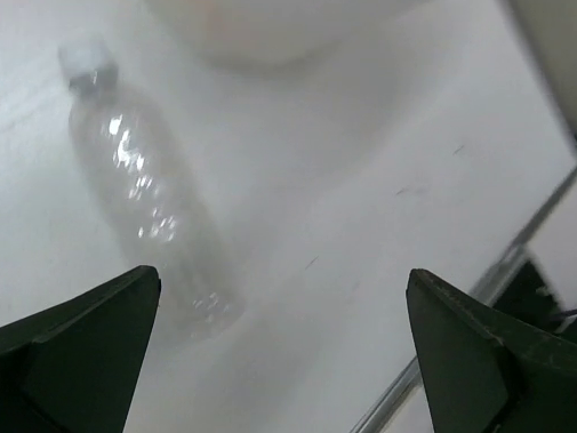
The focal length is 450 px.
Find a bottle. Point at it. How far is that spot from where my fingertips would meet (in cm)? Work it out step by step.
Where the fingertips would meet: pixel (280, 277), depth ~ 14.9 cm
Bottle: pixel (134, 165), depth ~ 32.9 cm
Forward = object depth - fingertip depth = 32.9 - 14.9 = 18.0 cm
Right of the fingertips ~ -11.4 cm
Down from the fingertips ~ -6.2 cm
Total distance = sqrt(forward**2 + right**2 + down**2) = sqrt(18.0**2 + (-11.4)**2 + (-6.2)**2) = 22.2 cm
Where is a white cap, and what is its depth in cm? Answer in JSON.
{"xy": [88, 62], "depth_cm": 28.1}
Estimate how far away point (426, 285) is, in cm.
12.9
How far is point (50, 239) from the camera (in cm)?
31.2
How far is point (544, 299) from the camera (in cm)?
52.7
